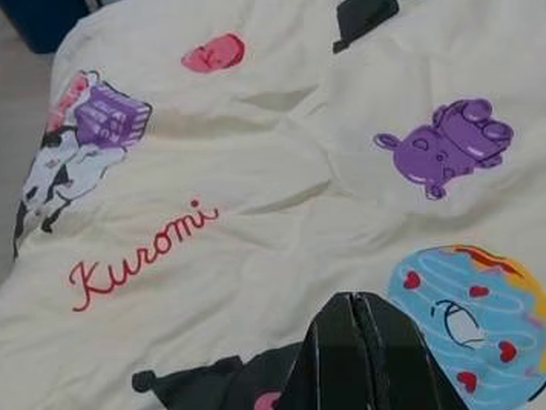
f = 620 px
Is the spot at pixel x=396, y=332 or the spot at pixel x=126, y=102 the nearer one?
It looks like the spot at pixel x=396, y=332 is nearer.
Tell me the distance from the camera to the spot at pixel x=160, y=91. Give it in cm.
Roughly 68.5 centimeters from the viewpoint.
Compute the depth of the spot at pixel x=396, y=380 in camera coordinates. Give it in cm.
8.1 centimeters from the camera.
Find the distance between the spot at pixel x=396, y=332 and the spot at pixel x=396, y=380. Give it in cm.
1.1 centimeters
Work out which of the spot at pixel x=253, y=249 and the spot at pixel x=126, y=145 is closer to the camera.
The spot at pixel x=253, y=249 is closer.
Depth of the spot at pixel x=229, y=83 from the viewer in cm?
66.5 centimeters, roughly.
